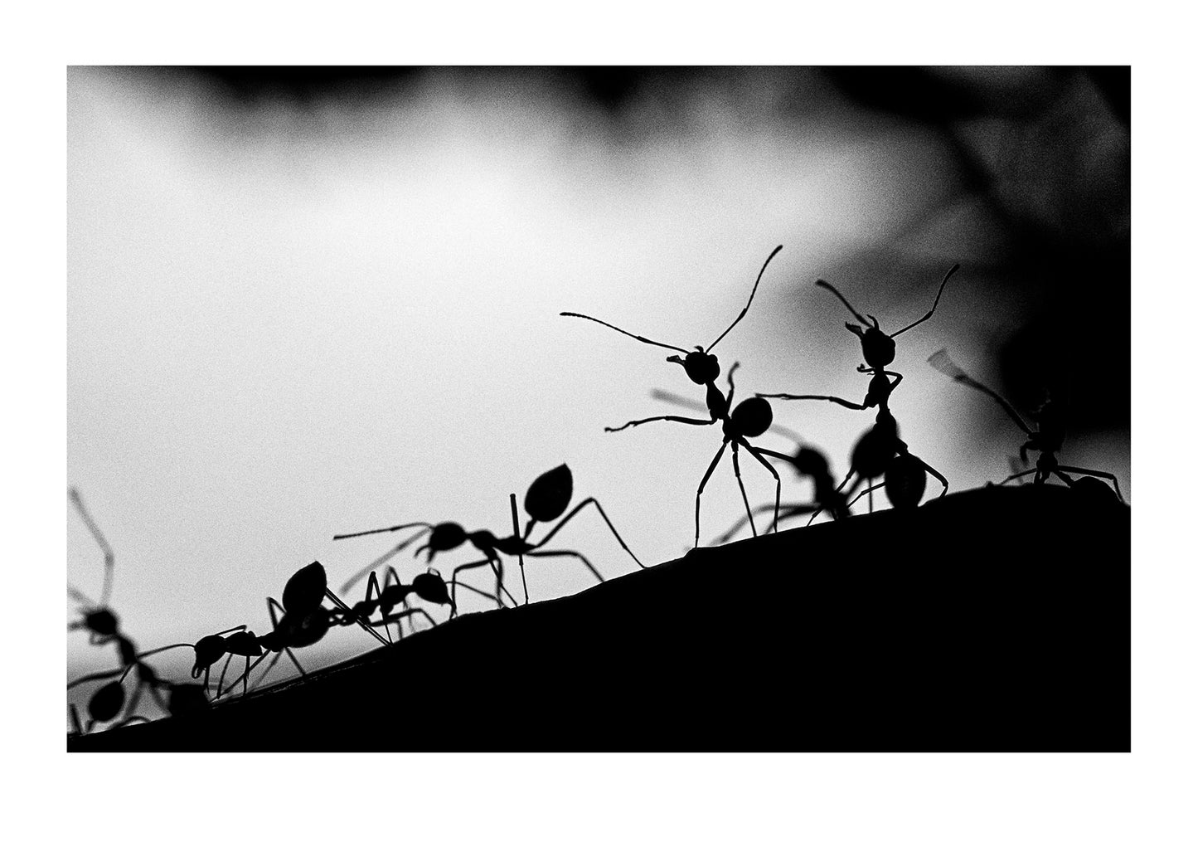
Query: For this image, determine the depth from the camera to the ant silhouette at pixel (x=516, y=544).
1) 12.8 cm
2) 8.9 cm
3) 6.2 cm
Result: 2
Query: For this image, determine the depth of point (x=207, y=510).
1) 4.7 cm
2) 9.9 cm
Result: 2
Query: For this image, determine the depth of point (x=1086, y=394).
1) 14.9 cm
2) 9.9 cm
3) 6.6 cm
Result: 2
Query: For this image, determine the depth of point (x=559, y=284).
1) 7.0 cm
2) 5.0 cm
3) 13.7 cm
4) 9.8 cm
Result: 4
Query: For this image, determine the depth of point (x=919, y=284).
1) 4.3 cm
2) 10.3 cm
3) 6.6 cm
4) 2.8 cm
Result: 2
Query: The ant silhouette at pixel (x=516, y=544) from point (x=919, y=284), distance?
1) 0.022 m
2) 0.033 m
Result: 2
